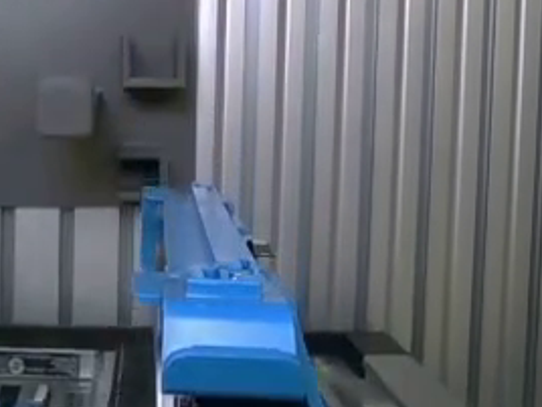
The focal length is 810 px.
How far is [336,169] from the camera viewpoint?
54.4 centimetres

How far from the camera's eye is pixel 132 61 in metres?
0.500

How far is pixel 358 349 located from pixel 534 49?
9.19 inches

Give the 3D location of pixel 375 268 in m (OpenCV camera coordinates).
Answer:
(0.067, 0.042, 0.556)

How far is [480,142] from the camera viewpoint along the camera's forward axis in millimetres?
561

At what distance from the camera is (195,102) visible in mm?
519

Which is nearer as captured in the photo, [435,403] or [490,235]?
[435,403]

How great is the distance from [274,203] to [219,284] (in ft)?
1.329

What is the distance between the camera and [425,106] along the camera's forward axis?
1.810 ft

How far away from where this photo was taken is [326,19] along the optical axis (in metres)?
0.533

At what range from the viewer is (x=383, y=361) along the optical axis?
49.5 cm

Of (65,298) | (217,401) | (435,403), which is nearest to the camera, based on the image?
(217,401)

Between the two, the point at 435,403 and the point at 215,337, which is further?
the point at 435,403

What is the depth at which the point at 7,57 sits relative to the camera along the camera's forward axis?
48.6 cm

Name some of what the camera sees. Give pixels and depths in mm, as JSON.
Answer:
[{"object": "disk", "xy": [219, 320], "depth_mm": 126}]

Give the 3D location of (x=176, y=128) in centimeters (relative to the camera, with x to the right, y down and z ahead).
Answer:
(-6.1, -4.9, 51.8)

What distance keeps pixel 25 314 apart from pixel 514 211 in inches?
13.08

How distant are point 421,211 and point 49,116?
28.0 cm
